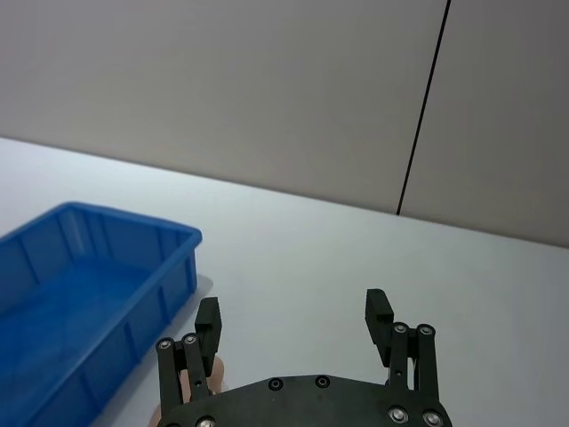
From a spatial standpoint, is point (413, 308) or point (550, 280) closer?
point (413, 308)

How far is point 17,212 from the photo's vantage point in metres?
0.519

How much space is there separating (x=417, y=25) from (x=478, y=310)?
35.3 centimetres

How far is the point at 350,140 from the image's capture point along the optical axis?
53.7 centimetres

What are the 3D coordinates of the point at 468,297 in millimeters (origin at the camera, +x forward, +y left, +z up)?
(405, -216, -97)

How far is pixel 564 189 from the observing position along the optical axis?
466 mm

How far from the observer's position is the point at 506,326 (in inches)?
14.56

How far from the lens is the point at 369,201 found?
0.575 metres

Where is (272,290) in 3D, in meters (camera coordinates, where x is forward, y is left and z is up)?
(0.400, 0.011, -0.087)

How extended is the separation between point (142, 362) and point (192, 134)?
424 mm

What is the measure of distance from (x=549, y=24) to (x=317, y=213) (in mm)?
363

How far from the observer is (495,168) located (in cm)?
48.3

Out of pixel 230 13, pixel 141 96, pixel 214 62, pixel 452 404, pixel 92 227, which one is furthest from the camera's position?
pixel 141 96

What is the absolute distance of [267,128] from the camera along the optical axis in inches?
22.66

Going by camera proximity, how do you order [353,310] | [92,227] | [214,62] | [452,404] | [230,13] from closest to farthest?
[452,404] < [353,310] < [92,227] < [230,13] < [214,62]

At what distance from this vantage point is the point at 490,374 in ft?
1.045

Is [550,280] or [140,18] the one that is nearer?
[550,280]

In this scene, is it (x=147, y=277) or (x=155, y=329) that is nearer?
(x=155, y=329)

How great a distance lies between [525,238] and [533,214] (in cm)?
4.1

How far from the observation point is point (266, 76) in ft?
1.751

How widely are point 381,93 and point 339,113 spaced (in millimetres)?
67

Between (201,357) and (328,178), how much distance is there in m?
0.475

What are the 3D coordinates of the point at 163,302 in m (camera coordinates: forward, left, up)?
(0.325, 0.111, -0.083)
